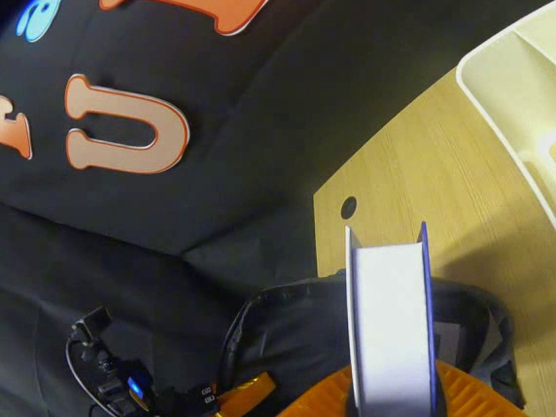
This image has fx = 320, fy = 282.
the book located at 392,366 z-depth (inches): 4.1
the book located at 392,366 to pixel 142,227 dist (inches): 37.8
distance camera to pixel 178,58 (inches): 18.4
